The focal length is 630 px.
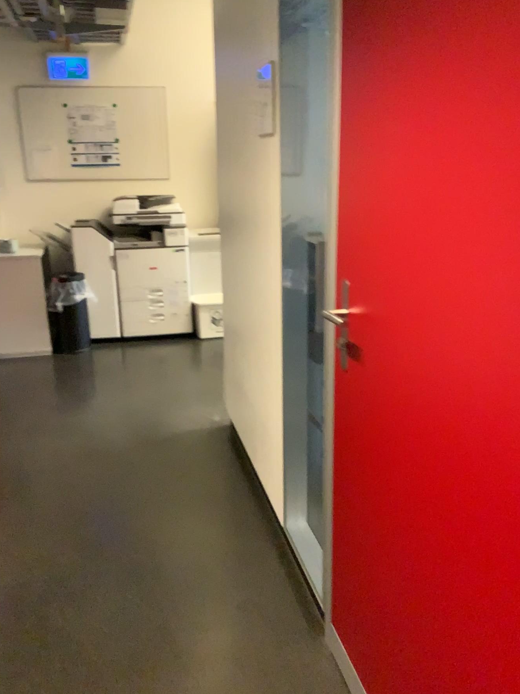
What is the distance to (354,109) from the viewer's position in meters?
1.40

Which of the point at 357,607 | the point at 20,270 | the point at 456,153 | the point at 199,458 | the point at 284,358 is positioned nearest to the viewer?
the point at 456,153

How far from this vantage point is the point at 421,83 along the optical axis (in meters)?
1.08

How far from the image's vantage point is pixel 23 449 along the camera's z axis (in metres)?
3.23

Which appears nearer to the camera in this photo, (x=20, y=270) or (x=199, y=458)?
(x=199, y=458)

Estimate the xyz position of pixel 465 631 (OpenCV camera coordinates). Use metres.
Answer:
(0.35, 0.49, 1.08)

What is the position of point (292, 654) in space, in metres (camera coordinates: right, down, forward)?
(0.10, 0.92, 1.88)

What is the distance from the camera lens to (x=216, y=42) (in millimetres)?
2699

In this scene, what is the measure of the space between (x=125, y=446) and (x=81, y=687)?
1572mm

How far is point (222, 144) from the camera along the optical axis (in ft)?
9.21

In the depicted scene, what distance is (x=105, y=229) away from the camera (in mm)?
4981

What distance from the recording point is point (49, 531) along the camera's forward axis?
2.50 meters

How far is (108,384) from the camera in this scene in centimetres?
418

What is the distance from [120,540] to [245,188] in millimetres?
1548

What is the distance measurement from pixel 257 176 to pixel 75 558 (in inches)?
66.0

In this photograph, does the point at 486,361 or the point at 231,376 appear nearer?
the point at 486,361

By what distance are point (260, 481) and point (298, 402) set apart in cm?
59

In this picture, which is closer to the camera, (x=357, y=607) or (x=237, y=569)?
(x=357, y=607)

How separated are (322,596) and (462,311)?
134 cm

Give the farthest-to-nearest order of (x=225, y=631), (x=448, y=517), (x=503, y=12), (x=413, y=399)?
(x=225, y=631) > (x=413, y=399) > (x=448, y=517) > (x=503, y=12)

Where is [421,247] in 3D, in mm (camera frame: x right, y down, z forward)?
(291, -179, 1127)

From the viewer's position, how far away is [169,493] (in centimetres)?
278

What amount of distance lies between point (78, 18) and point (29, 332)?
2.21 metres
